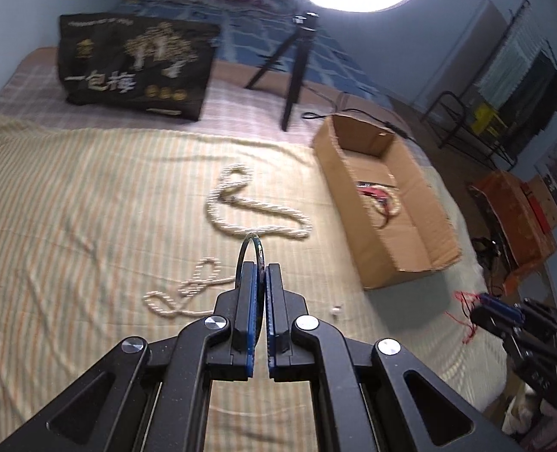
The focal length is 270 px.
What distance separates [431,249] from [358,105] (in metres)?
0.424

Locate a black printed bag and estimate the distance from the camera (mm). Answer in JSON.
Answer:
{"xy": [137, 65], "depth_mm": 268}

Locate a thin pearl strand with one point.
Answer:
[189,288]

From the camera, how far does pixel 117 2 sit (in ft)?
1.933

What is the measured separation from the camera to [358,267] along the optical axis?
12.47 inches

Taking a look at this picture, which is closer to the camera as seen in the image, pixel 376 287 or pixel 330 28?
pixel 376 287

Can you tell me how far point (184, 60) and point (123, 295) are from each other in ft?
0.949

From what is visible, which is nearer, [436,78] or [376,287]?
[376,287]

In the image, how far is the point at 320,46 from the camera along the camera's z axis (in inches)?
36.37

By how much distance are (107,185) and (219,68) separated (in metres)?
0.363

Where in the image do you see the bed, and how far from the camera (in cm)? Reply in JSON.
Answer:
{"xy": [358, 86], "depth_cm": 75.4}

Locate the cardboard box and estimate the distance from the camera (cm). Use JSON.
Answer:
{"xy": [408, 241], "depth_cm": 38.0}

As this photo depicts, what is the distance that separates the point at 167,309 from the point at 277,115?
37.0 cm

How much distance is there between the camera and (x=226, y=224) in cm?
27.7

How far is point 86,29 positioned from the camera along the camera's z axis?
20.2 centimetres

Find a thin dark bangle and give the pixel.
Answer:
[251, 248]

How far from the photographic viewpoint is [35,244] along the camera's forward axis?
0.180 meters

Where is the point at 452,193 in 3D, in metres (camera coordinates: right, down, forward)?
(1.084, -0.178, 1.384)

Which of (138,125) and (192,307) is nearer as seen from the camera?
(192,307)

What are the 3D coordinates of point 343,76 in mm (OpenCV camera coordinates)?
(223, -486, 759)

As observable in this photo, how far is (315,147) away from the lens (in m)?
0.400

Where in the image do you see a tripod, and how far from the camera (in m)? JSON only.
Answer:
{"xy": [299, 67], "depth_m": 0.375}

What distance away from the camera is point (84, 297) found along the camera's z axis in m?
0.186
